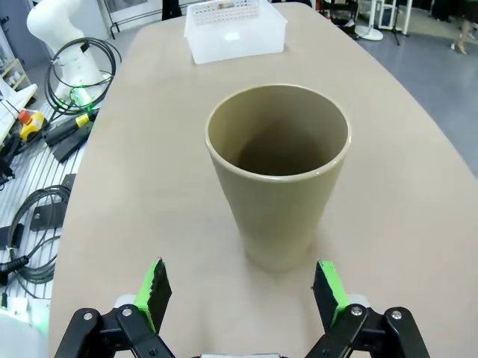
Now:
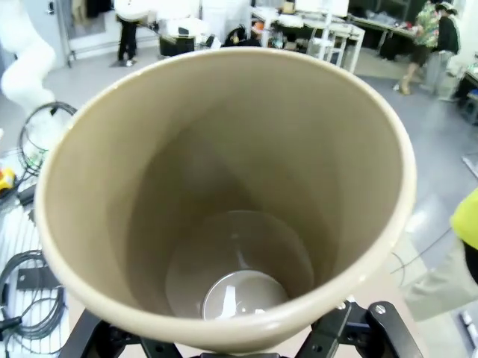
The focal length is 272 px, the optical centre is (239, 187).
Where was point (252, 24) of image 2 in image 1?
out of view
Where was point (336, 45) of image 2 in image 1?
[387, 2]
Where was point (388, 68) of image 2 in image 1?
[443, 29]
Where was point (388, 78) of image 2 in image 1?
[444, 38]
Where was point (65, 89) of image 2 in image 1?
hidden
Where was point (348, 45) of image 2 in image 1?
[399, 2]
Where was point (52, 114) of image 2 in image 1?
[83, 51]
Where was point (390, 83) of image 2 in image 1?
[446, 42]
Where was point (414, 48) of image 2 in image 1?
[467, 7]
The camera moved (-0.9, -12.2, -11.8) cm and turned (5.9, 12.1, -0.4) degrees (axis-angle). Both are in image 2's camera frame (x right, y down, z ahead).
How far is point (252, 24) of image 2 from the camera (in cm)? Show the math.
Same point in image 1: out of view, so can't triangulate
Estimated depth: about 285.8 cm
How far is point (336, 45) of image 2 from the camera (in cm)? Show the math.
Same point in image 1: (387, 2)
Lens distortion: too large to triangulate
Estimated depth: about 278.5 cm
